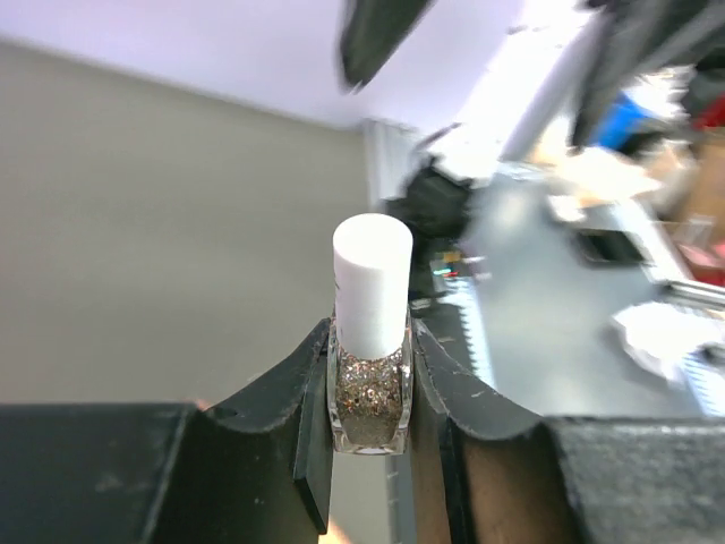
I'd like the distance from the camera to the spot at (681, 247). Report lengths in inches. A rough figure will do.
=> 57 inches
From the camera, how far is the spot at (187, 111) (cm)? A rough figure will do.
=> 65 centimeters
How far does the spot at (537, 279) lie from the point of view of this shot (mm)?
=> 658 millimeters
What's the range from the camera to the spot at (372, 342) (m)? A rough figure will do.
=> 0.10 meters
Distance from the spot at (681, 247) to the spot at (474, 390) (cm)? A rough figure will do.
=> 169 centimeters
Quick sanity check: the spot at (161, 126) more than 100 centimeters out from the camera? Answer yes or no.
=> No
